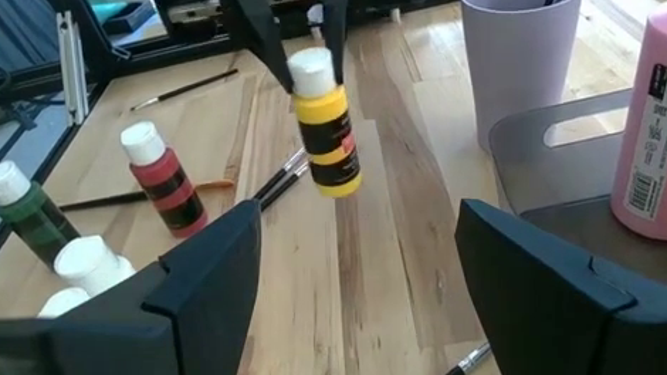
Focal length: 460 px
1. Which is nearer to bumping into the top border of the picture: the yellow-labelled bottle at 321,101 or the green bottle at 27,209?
the yellow-labelled bottle
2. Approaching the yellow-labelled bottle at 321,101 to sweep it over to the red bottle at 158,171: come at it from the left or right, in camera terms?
right
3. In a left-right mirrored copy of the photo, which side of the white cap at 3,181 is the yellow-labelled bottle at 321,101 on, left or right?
left
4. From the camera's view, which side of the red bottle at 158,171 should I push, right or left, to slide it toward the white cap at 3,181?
right
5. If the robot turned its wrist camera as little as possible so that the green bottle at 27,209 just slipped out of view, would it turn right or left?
right
